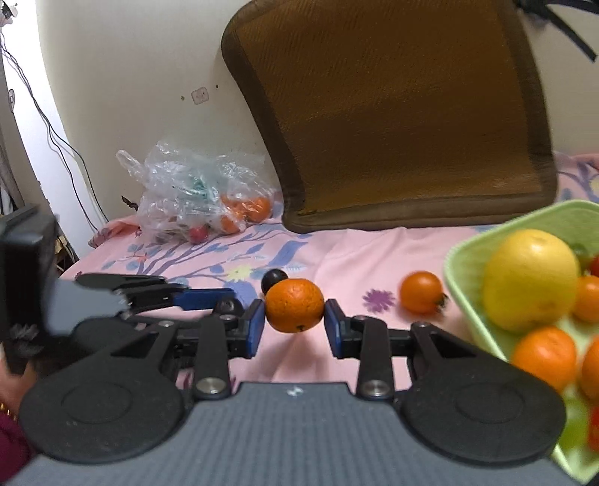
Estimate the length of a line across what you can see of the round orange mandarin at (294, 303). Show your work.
Physical span ≈ 2.7 cm
Endpoints: (292, 278), (297, 332)
Span in pixels = √((297 − 292)² + (332 − 278)²) = 54 px
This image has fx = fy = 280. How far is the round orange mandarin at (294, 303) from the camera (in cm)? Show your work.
Depth = focal length × physical span / span in pixels = 280 × 2.7 / 54 = 14.0 cm
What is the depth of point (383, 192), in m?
0.326
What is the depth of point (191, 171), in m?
0.427
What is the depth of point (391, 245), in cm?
24.9
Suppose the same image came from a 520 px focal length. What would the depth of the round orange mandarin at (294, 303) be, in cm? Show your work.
Depth = focal length × physical span / span in pixels = 520 × 2.7 / 54 = 26.0 cm
